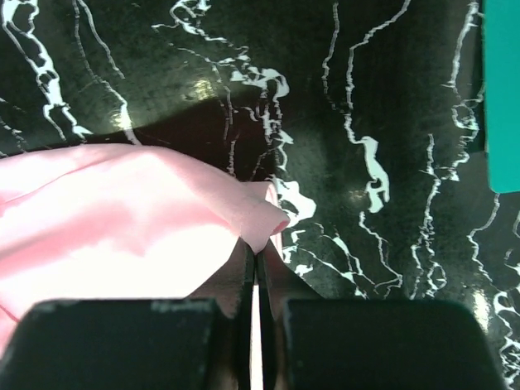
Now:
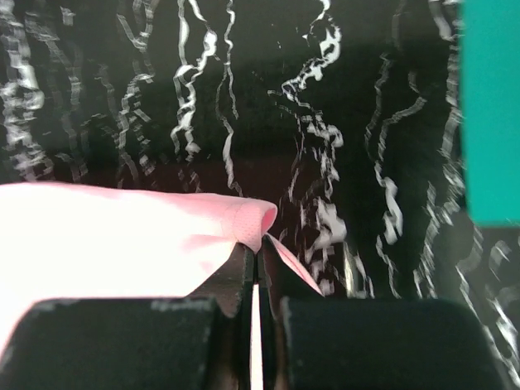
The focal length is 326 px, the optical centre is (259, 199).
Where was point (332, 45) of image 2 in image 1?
out of view
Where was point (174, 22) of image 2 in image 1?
out of view
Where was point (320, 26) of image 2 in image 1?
out of view
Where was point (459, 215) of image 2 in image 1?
[474, 174]
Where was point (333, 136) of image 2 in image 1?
[274, 84]
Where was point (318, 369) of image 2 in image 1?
on the gripper
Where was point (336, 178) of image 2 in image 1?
[291, 146]
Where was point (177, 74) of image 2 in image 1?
[6, 19]
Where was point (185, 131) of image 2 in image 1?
[61, 109]
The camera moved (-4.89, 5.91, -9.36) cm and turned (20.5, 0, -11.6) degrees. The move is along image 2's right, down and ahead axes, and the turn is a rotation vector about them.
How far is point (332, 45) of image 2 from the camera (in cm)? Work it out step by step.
Same point in image 1: out of view, so can't triangulate
Estimated depth ≈ 26.1 cm
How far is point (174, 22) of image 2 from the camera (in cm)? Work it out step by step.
Same point in image 1: out of view, so can't triangulate
Estimated depth ≈ 29.4 cm
